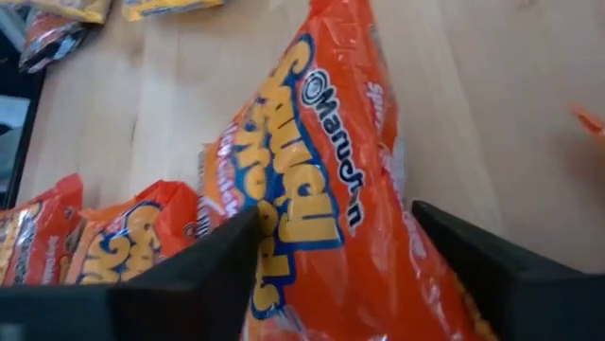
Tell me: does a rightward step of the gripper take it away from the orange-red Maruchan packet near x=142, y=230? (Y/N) Y
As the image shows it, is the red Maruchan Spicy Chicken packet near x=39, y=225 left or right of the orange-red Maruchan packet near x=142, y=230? left
